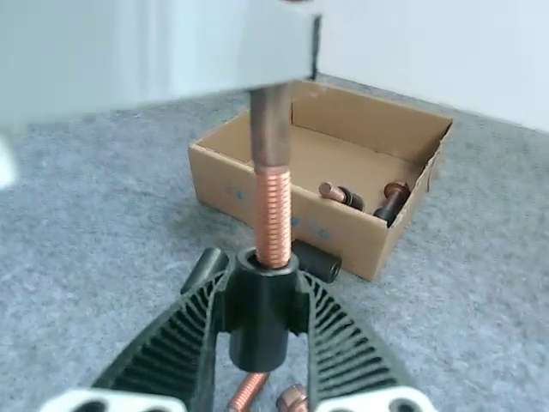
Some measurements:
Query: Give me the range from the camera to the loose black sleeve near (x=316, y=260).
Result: 9.8in.
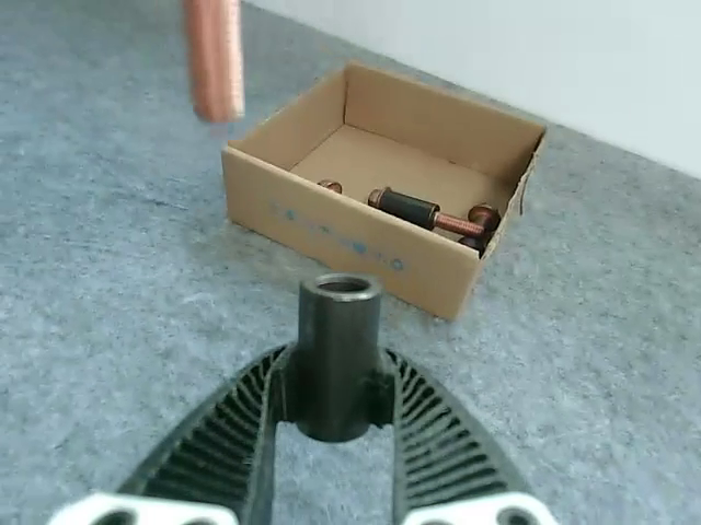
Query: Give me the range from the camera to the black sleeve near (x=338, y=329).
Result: 4.1in.
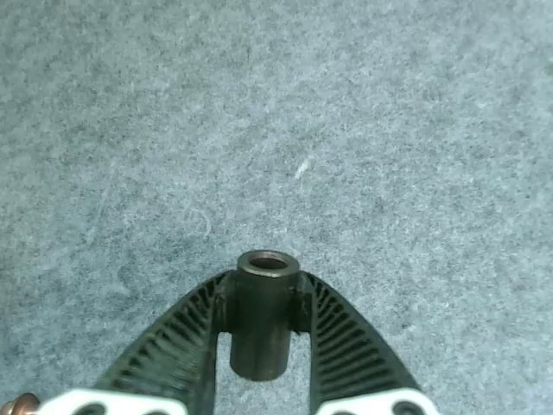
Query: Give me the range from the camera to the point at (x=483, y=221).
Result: 6.9in.
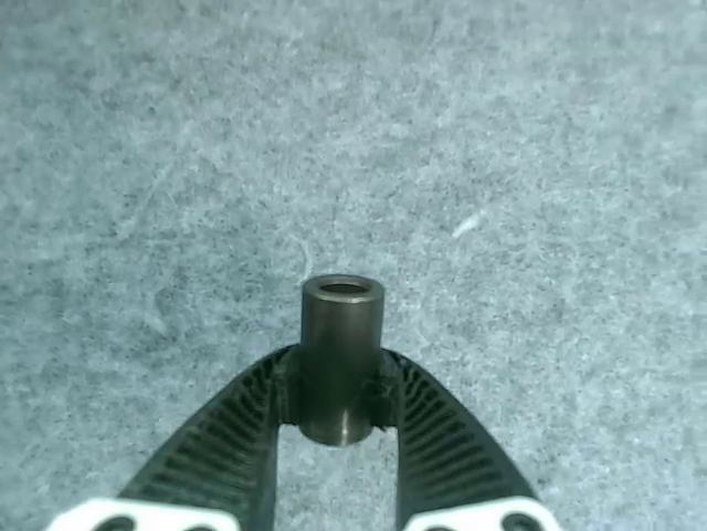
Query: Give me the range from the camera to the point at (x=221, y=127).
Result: 6.7in.
